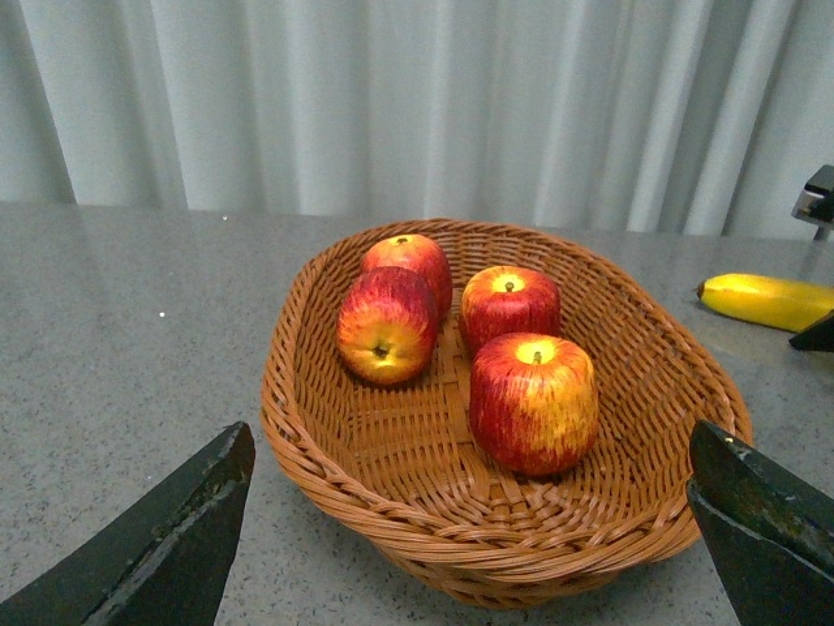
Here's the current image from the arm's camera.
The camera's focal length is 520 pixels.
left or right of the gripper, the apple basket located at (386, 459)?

Should be left.

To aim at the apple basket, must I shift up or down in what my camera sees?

The gripper should go down.

